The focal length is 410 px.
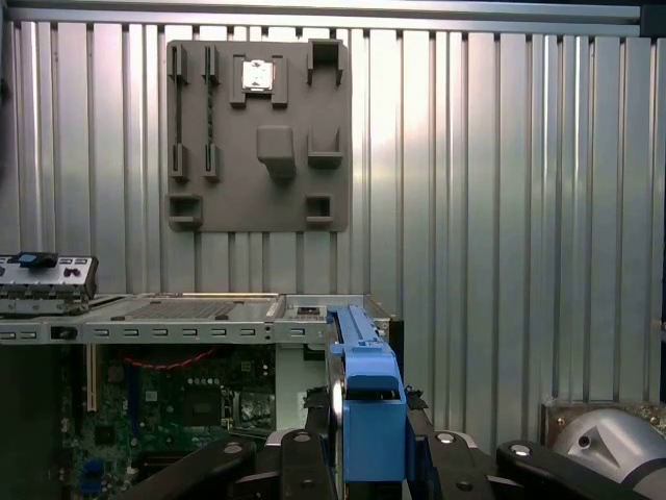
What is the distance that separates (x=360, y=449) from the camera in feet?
0.44

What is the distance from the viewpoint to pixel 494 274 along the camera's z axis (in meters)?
0.50

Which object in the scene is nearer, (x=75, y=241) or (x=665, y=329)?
(x=75, y=241)

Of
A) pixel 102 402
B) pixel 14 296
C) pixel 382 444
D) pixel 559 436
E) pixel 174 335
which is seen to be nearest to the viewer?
pixel 382 444

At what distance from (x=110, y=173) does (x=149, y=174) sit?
44 millimetres

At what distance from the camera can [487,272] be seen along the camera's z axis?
50.1 cm

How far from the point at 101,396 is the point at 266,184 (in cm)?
30.4

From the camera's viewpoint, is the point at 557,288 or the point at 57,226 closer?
the point at 57,226

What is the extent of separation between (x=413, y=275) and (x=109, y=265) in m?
0.36

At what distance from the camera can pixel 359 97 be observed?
1.598ft

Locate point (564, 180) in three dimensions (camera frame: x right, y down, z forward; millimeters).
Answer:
(286, -92, 505)

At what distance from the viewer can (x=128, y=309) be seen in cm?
36.6

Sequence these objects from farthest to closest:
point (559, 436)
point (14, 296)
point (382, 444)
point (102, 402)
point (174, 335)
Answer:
point (559, 436)
point (102, 402)
point (14, 296)
point (174, 335)
point (382, 444)

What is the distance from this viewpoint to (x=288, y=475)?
9.5 cm

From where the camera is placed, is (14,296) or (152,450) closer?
(14,296)

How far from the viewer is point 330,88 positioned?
47.8 cm

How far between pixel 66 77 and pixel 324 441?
53.0cm

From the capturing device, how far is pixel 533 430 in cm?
51.0

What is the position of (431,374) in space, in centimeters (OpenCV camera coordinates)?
(12.0, 14.5, 50.1)

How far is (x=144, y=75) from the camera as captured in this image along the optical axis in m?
0.47

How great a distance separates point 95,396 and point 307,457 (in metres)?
0.45

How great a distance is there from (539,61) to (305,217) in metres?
0.34

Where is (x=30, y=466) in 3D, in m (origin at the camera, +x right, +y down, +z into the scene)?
(-0.305, 0.212, 0.410)
